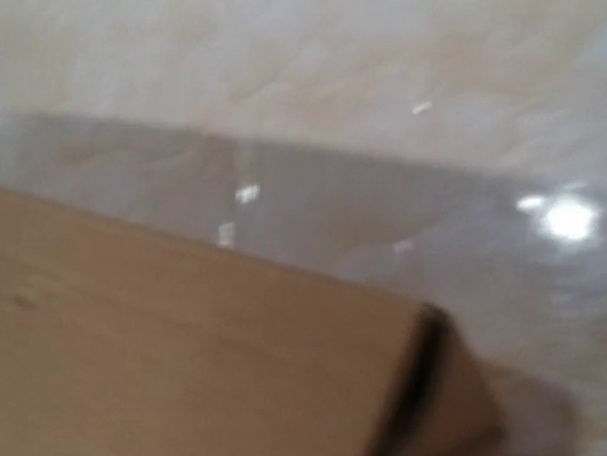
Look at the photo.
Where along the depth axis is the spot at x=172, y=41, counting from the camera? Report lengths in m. Depth: 0.211 m.
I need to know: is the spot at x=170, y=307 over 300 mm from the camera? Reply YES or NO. NO.
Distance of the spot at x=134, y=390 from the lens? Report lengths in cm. Looks like 11.5 cm.
